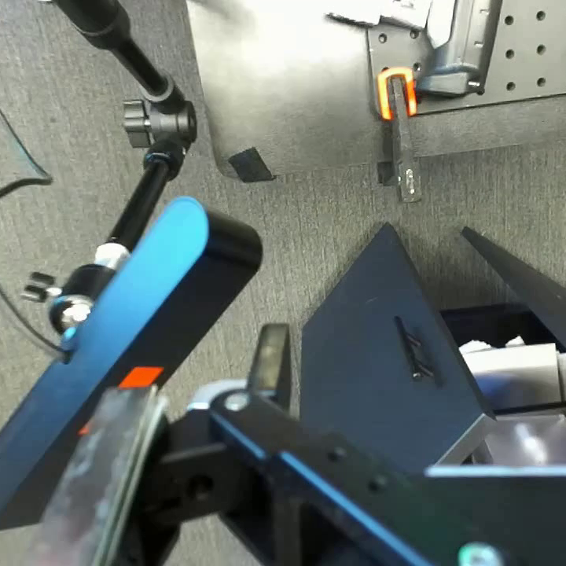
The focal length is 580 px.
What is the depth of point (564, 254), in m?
1.374
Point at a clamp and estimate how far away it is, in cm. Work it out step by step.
Position in the image: (397, 89)
Edge pixels: (393, 68), (401, 200)
Size in pixels = sqrt((401 - 393)^2 + (200 - 68)^2) = 132 px
Actual size: about 10.9 cm
Depth = focal length * actual size / size in pixels = 580 * 10.9 / 132 = 47.9 cm
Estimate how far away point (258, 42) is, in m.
0.474
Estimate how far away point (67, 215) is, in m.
1.296
